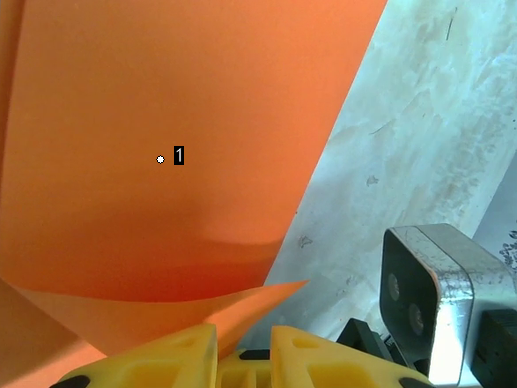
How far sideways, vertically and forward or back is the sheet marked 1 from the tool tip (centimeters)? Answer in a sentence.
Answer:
From the current fingertip position, the sheet marked 1 is reached by moving 2.0 centimeters left, 4.8 centimeters up and 0.9 centimeters forward.
